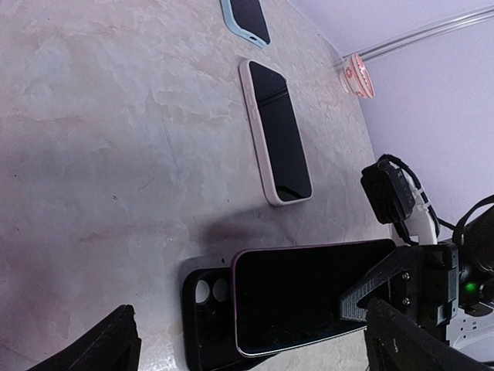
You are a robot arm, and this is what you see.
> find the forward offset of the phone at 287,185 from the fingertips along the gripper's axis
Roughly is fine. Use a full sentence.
For the fingertips to be even with the phone at 287,185, the arm must advance 7 in.
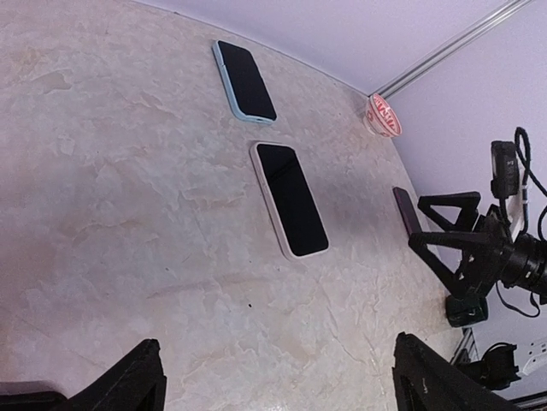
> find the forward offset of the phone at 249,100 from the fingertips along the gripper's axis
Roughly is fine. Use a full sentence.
For the fingertips to be even with the phone at 249,100, the arm must advance 14 in.
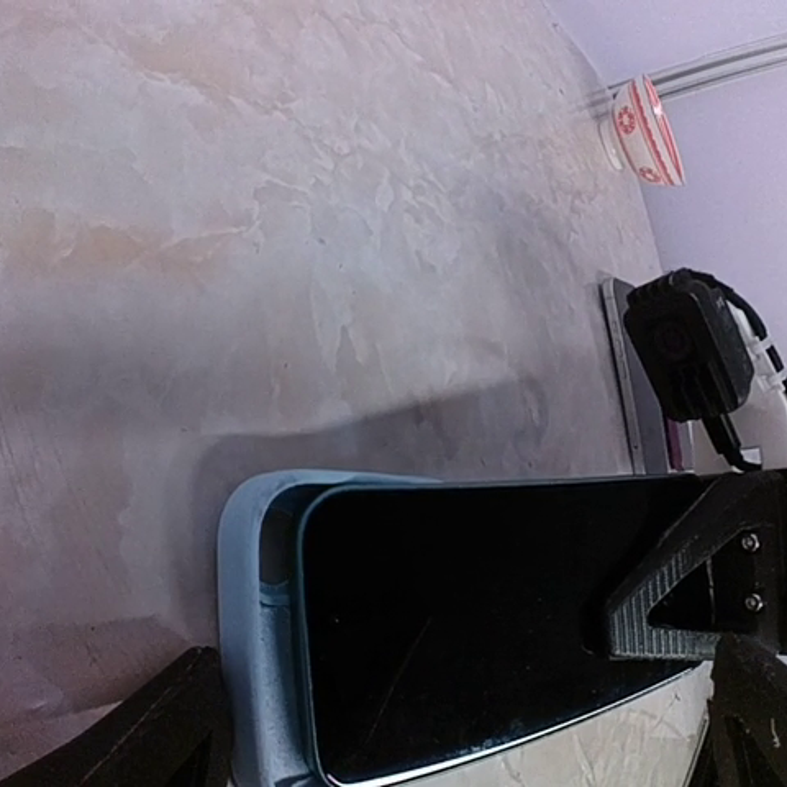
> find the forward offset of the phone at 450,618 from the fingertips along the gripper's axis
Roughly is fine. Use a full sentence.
For the fingertips to be even with the phone at 450,618, the arm must advance 1 in.
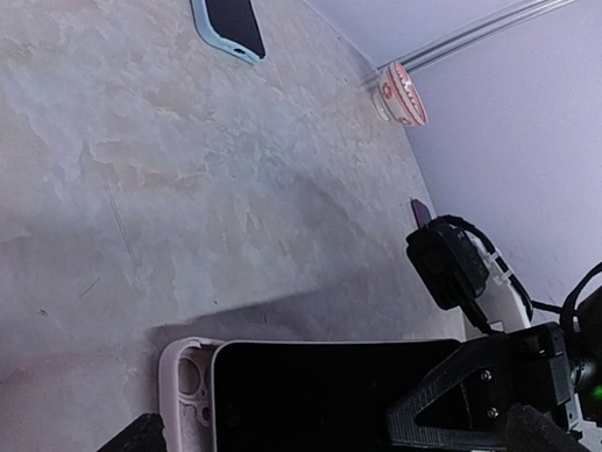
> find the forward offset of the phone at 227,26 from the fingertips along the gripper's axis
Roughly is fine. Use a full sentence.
For the fingertips to be even with the phone at 227,26, the arm must advance 10 in.
